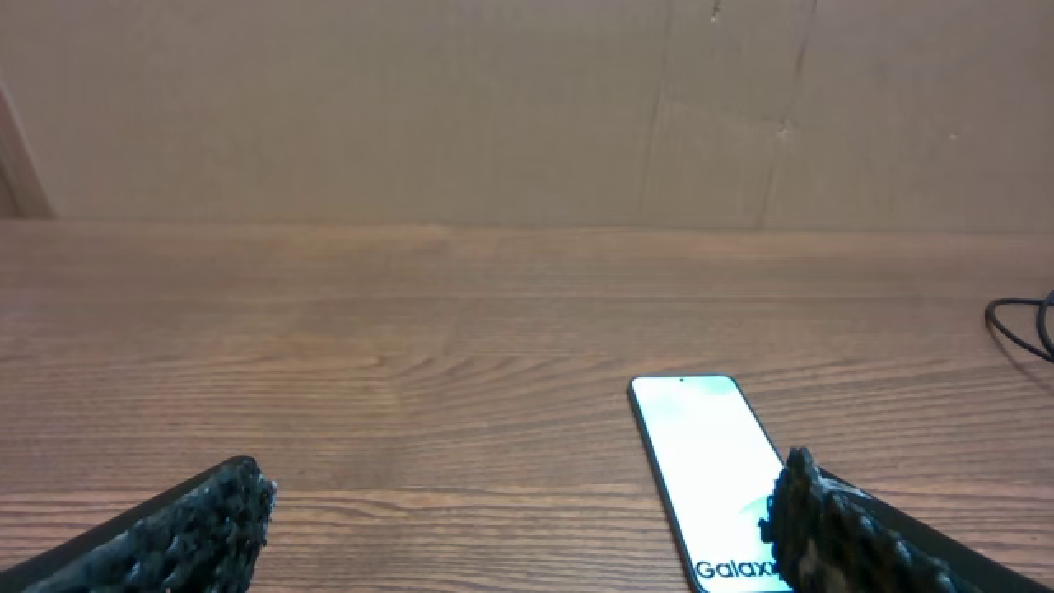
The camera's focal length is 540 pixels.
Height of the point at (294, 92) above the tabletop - 6 inches
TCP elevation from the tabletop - 7 inches
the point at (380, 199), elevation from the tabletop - 1 inch
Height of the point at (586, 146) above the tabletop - 4 inches
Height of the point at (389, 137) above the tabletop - 4 inches
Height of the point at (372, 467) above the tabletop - 0 inches
